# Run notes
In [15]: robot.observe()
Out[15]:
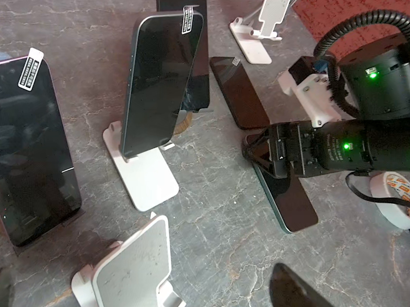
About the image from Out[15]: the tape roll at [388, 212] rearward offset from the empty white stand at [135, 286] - 355 mm
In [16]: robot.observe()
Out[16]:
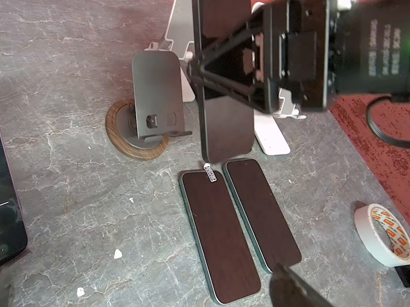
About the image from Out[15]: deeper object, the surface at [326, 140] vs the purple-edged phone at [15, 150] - the surface at [326, 140]
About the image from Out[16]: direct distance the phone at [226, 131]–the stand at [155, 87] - 103 mm
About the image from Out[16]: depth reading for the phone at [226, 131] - 251 mm
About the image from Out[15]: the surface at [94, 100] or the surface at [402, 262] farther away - the surface at [402, 262]
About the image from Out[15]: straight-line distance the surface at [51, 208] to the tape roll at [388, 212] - 550 mm
